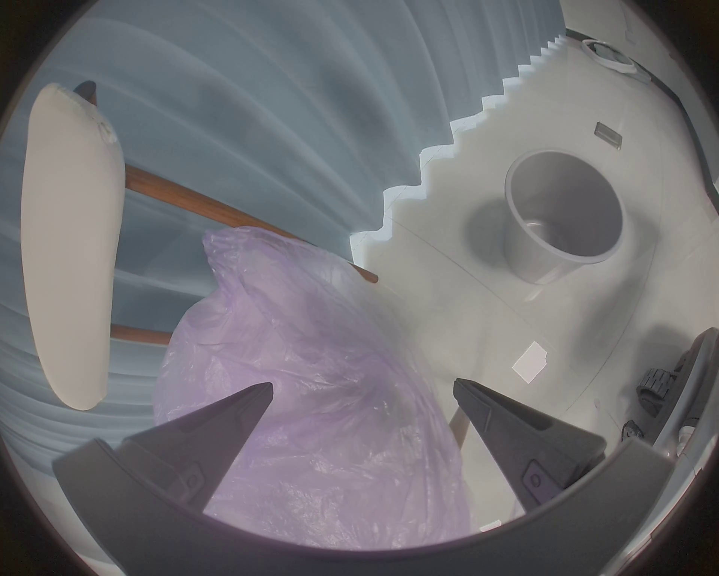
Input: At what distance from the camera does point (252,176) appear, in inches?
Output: 13 in, roughly.
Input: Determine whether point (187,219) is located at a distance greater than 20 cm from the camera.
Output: Yep.
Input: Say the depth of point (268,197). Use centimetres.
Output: Roughly 36 cm.
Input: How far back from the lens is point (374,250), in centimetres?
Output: 62 cm from the camera.
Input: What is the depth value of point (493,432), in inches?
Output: It's roughly 2 in from the lens.
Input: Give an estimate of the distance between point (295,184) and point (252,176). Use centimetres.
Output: I get 10 cm.
